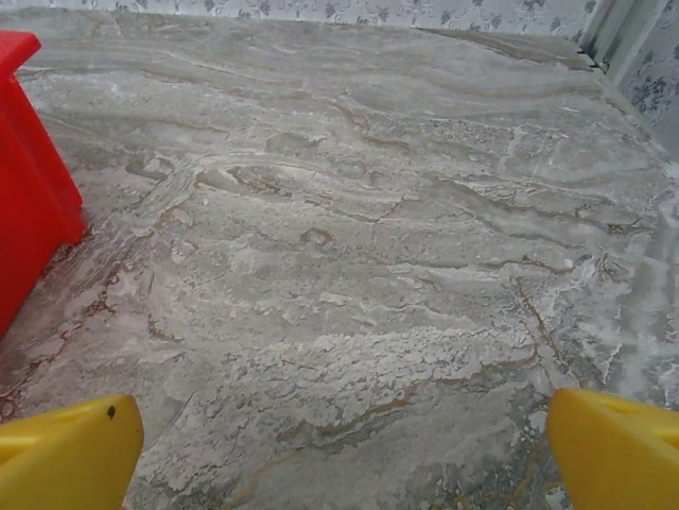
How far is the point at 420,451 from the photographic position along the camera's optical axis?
0.462 ft

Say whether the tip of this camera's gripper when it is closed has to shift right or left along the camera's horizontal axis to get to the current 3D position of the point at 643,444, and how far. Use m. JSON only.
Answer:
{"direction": "right", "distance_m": 0.047}

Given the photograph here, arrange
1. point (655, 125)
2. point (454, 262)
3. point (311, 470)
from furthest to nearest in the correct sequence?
point (655, 125) → point (454, 262) → point (311, 470)

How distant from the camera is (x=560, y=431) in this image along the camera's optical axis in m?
0.09

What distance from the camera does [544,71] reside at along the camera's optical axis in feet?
1.10

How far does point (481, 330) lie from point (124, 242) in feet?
0.54

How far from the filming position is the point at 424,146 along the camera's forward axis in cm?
25.7

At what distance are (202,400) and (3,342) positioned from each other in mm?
81

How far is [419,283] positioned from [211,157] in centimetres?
13.8

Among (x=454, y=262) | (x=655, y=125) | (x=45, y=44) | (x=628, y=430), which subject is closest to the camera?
(x=628, y=430)

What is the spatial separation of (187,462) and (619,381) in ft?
0.54

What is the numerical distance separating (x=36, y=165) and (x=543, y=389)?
0.21 meters

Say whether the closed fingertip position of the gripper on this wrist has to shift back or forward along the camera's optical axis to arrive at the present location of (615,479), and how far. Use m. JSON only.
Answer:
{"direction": "back", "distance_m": 0.021}

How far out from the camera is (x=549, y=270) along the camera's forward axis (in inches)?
7.77

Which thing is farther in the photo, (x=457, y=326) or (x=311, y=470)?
(x=457, y=326)

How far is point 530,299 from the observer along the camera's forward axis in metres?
0.19

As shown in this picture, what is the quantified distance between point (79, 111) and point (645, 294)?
332 mm

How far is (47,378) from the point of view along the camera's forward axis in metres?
0.15

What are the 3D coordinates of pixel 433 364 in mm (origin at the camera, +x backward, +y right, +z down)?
(-162, 36, 43)

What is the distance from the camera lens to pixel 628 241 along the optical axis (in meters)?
0.21

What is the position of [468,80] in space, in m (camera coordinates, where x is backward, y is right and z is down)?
(-0.318, 0.098, -0.135)

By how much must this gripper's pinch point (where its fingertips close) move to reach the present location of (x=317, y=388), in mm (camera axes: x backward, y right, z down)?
(-59, -10, 14)

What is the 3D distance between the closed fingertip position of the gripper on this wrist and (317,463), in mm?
55

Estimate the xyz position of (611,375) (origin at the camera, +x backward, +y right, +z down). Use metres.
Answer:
(-0.164, 0.108, 0.048)

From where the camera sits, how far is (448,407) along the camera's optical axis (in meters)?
0.15

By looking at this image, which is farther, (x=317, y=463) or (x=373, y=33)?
(x=373, y=33)

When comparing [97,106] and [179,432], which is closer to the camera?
[179,432]
